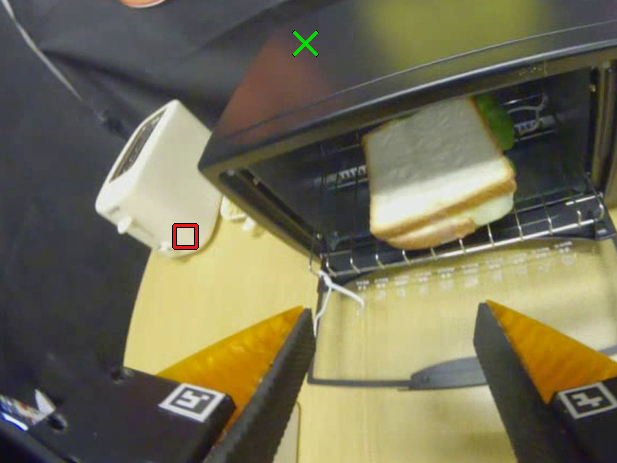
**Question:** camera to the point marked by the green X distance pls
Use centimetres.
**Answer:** 27.5 centimetres

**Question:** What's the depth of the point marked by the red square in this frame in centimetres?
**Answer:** 49.8 centimetres

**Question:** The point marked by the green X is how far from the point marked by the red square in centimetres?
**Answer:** 34.4 centimetres

